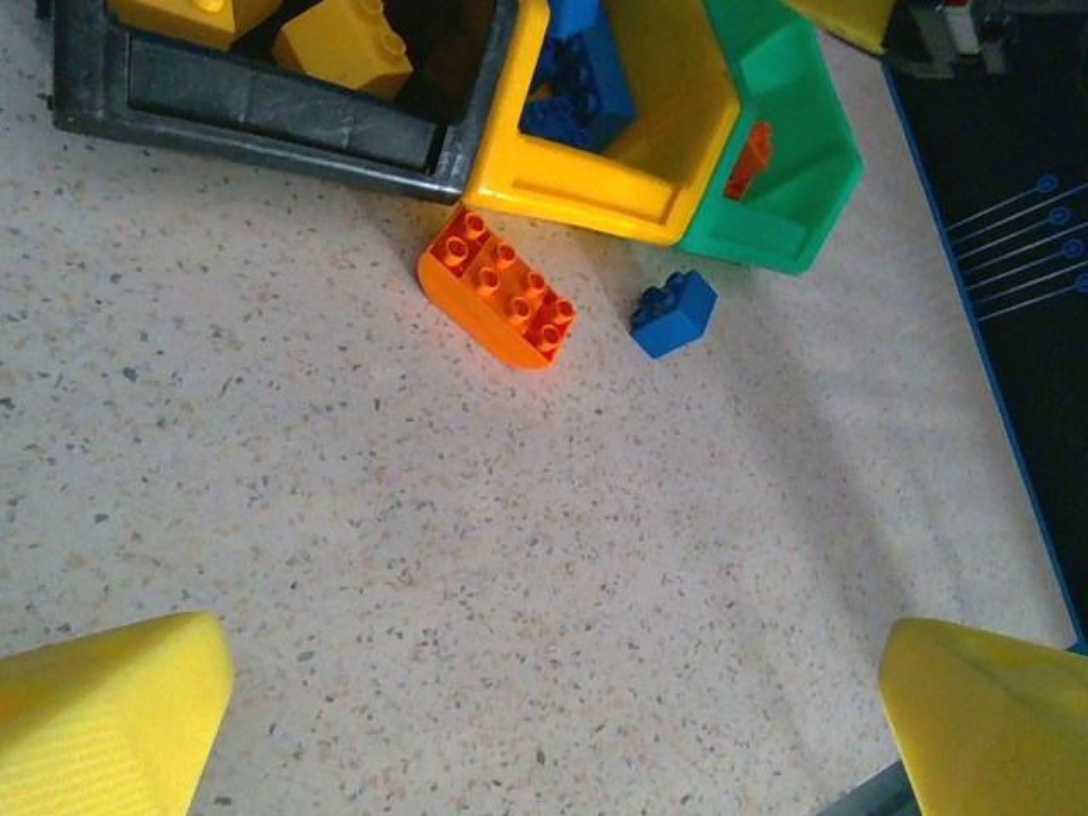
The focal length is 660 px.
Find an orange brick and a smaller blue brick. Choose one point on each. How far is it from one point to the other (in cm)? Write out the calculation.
Orange brick: at (497, 284), depth ≈ 24.4 cm
Smaller blue brick: at (674, 313), depth ≈ 30.0 cm
Gap across the image ≈ 7.6 cm
Depth gap = 30.0 - 24.4 = 5.6 cm
Straight-line distance = √(gap across the image² + depth gap²) = √(7.6² + 5.6²) = 9.4 cm
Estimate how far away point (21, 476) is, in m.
0.160
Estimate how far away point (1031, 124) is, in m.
0.683
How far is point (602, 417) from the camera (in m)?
0.292
